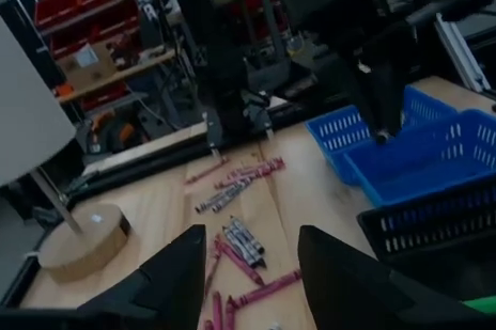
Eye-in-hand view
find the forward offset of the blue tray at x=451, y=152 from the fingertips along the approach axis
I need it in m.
0.297 m
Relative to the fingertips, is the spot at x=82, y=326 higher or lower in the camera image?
lower
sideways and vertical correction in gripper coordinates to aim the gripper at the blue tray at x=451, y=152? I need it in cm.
right 25.6 cm, down 4.9 cm
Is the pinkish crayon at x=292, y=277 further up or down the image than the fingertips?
down
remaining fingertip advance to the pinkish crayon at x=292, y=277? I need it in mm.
199 mm
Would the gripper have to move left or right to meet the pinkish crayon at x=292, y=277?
right
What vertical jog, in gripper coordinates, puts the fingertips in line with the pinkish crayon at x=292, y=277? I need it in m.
down 0.154 m
